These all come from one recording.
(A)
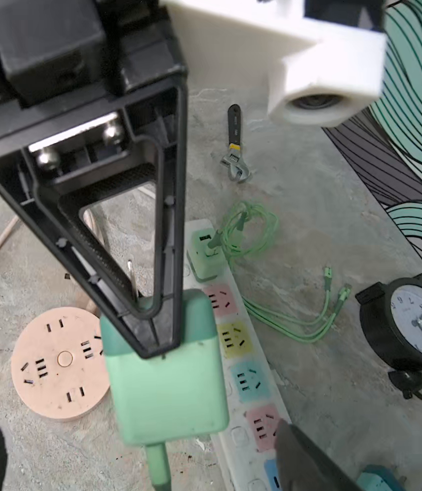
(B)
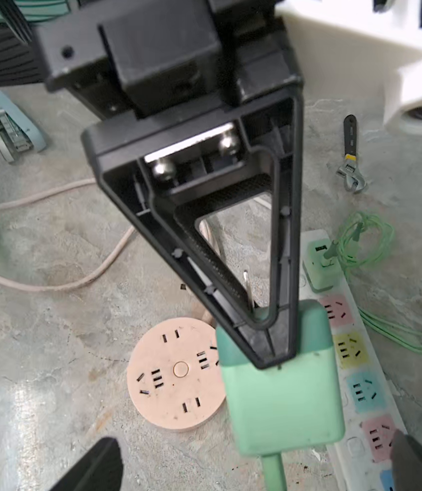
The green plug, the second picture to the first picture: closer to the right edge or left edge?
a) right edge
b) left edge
b) left edge
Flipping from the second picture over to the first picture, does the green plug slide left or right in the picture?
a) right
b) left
b) left
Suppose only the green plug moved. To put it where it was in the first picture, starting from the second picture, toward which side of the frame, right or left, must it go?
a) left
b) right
a) left
